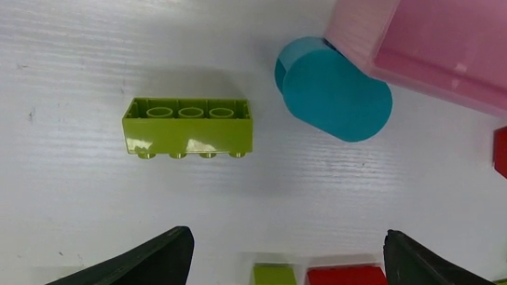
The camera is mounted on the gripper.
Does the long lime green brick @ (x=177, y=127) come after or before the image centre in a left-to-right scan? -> before
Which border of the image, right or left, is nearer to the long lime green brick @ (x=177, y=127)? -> left
